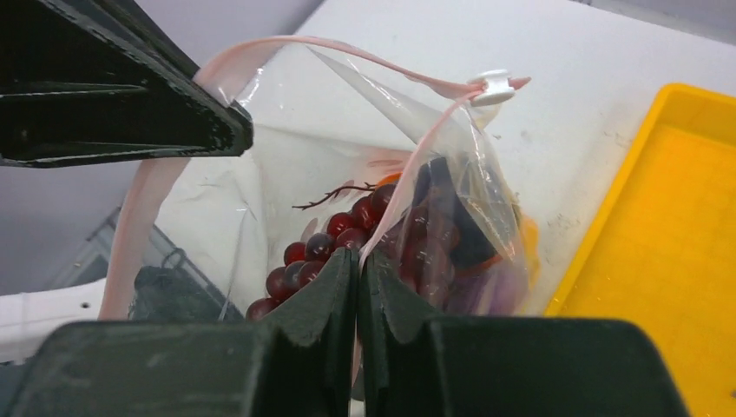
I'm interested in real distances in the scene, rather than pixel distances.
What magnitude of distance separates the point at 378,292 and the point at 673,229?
493 millimetres

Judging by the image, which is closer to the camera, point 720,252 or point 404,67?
point 720,252

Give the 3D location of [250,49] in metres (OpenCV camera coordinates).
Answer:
(-0.042, -0.058, 0.136)

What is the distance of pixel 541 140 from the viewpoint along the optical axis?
0.522 metres

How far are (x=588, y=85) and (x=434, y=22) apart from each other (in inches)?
10.90

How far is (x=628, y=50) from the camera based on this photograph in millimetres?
544

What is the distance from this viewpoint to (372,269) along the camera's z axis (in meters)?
0.113

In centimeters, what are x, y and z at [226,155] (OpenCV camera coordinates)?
(-5.1, -2.0, 13.9)

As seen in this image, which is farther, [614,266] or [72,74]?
[614,266]

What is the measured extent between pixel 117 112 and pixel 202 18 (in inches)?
23.05

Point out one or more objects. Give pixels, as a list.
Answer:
- white slider [493,84]

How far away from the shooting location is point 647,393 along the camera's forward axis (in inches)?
1.18

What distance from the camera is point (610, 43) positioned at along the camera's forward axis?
0.556 meters

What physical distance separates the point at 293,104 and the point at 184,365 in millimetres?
543

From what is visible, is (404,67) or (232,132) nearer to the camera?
(232,132)

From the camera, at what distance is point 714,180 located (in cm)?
44.5

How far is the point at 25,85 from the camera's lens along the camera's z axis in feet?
0.398

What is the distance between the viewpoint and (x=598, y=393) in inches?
1.19
